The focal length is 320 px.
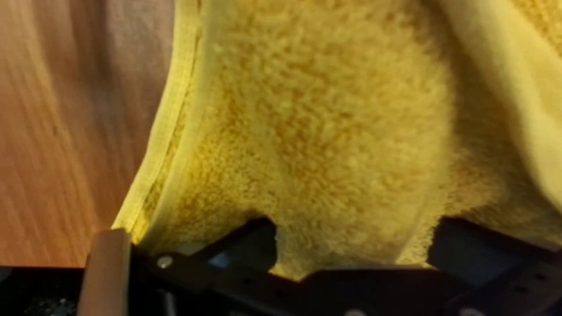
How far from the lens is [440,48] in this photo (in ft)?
0.31

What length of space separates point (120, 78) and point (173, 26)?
25 mm

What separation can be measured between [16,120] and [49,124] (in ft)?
0.04

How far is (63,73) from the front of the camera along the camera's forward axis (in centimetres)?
10.3

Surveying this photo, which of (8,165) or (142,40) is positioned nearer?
(142,40)

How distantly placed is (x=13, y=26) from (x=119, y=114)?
0.04 m

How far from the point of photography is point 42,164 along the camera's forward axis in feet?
0.40

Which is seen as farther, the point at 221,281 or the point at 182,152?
the point at 182,152

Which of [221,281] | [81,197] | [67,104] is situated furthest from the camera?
[81,197]

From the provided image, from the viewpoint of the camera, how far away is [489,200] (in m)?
0.12

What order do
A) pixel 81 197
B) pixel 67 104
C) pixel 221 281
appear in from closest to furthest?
pixel 221 281, pixel 67 104, pixel 81 197

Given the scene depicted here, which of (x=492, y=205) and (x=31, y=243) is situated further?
(x=31, y=243)

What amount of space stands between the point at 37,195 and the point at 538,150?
182 millimetres

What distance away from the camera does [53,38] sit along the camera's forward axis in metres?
0.10

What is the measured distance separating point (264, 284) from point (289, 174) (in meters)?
0.04

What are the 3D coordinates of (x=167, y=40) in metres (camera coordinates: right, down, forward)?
(-0.035, -0.036, 0.099)

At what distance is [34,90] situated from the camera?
10.6 centimetres

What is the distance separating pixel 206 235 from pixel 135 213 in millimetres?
27

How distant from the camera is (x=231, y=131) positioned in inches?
4.44

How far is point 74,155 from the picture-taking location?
0.12 meters

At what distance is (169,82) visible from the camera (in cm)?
10.3

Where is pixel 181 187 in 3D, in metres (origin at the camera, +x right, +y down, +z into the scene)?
(-0.036, 0.010, 0.116)

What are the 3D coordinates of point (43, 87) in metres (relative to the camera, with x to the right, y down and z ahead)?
(-0.078, -0.023, 0.105)
